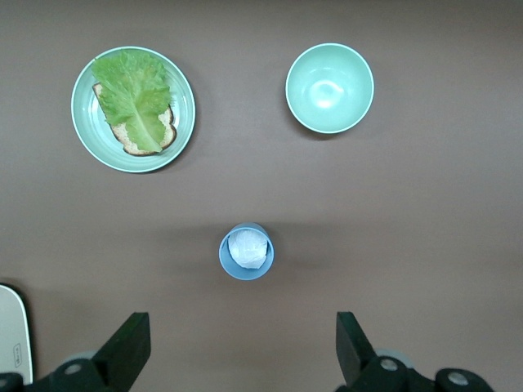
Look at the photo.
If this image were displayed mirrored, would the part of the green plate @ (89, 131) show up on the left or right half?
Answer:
Right
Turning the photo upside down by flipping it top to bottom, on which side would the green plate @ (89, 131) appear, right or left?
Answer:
Left
